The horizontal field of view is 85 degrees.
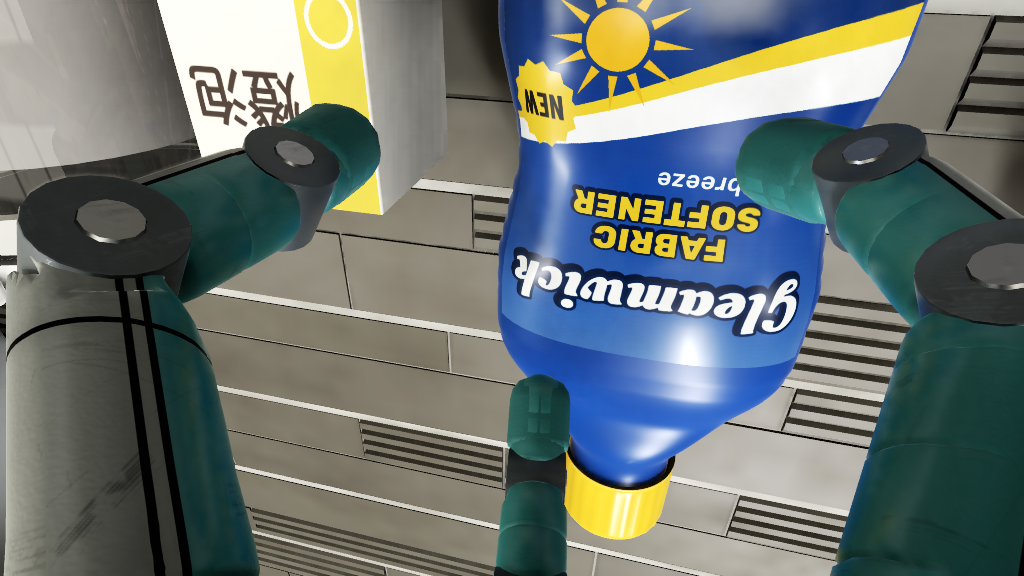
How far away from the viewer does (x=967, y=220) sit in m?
0.071

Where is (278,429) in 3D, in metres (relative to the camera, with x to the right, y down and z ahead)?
(-0.201, 0.122, 0.478)

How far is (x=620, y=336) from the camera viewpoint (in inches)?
7.19

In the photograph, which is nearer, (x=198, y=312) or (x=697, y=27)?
(x=697, y=27)

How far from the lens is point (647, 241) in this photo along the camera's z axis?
6.53 inches

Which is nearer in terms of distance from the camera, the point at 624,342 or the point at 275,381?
the point at 624,342

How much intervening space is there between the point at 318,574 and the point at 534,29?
0.616m

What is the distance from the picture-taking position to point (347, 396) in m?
0.434

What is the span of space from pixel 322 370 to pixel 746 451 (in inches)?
12.17

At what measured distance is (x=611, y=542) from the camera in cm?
44.9

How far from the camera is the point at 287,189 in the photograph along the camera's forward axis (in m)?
0.091

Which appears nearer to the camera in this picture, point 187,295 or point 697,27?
point 187,295

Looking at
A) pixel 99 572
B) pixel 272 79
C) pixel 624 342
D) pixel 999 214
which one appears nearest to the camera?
pixel 99 572

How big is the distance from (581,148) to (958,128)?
198 millimetres

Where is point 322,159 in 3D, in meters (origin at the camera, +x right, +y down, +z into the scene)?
(-0.034, -0.023, 0.100)

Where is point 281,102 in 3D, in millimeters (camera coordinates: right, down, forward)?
(-67, -54, 161)

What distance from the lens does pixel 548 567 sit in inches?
5.22

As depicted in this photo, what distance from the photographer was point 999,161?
248 millimetres

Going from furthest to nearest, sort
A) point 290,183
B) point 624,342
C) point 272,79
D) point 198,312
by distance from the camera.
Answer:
1. point 198,312
2. point 624,342
3. point 272,79
4. point 290,183

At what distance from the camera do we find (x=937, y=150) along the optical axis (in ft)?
0.826

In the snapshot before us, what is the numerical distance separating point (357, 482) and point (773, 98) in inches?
18.14

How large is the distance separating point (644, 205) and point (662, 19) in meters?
0.049

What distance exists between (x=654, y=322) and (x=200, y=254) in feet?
0.441
